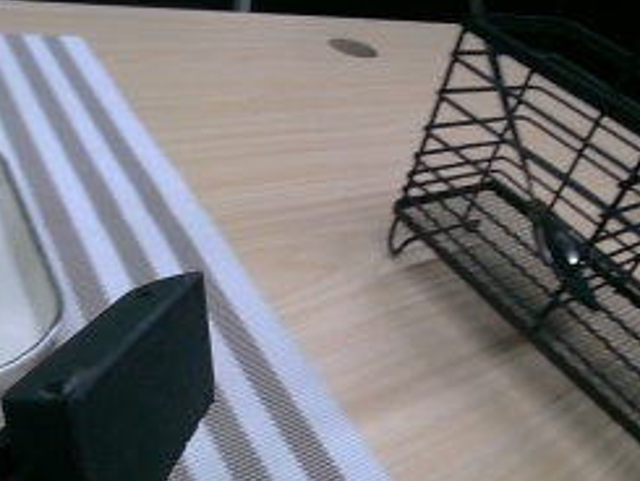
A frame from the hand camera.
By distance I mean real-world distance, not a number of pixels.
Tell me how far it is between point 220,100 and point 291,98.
5.6 cm
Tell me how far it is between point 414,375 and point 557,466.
7.0 cm
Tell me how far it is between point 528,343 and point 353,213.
12.6 cm
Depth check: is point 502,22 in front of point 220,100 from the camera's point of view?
yes
